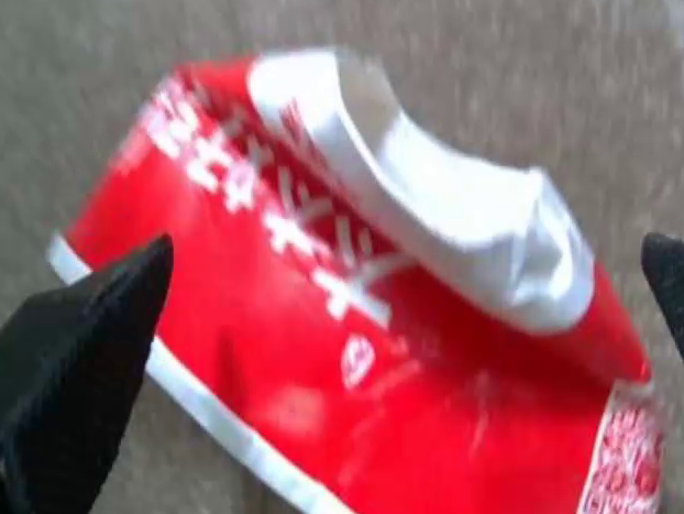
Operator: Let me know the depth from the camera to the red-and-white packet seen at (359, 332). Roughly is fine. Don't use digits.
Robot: Fourteen centimetres
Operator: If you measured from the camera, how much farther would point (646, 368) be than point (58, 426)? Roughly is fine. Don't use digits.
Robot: Five centimetres
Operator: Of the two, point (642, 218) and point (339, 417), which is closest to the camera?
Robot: Point (339, 417)
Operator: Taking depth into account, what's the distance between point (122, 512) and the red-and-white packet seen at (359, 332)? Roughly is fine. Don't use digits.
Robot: Seven centimetres
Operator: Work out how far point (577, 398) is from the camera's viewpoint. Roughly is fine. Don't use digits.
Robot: Thirteen centimetres
